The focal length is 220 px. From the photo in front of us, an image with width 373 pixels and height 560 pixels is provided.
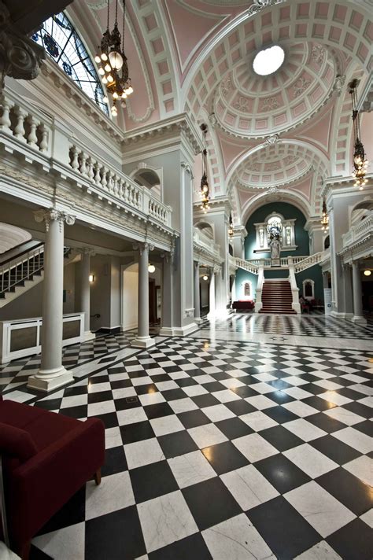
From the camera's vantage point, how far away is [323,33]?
30.8 ft

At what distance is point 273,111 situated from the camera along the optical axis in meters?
15.1

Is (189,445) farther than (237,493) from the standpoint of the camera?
Yes

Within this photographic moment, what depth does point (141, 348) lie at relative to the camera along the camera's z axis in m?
7.03

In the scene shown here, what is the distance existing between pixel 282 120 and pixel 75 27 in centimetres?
1300

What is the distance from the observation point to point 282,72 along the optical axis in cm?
1350

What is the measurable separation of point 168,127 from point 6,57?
317 inches

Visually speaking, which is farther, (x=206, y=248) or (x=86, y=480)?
(x=206, y=248)

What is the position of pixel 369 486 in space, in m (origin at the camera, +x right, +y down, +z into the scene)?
(1.65, 1.87, 2.00)

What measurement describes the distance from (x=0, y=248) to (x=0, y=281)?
107 inches

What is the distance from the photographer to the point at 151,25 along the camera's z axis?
8.09 metres

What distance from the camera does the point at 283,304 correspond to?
675 inches

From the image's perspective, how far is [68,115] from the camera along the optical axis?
7.53 m

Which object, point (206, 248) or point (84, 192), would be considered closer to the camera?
point (84, 192)

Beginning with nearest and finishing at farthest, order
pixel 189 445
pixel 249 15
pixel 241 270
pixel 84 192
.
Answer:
pixel 189 445 → pixel 84 192 → pixel 249 15 → pixel 241 270

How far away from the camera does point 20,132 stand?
146 inches

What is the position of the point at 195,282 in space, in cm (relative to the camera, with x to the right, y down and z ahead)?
(51, 15, 1235)

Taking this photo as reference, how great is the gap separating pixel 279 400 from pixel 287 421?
58 cm

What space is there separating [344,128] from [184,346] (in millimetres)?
15849

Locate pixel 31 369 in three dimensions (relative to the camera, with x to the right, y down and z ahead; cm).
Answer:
(-365, 211, 521)

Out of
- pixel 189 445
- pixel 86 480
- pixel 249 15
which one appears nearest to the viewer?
pixel 86 480

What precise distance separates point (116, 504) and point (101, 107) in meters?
12.0

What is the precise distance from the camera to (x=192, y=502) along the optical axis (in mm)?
1835
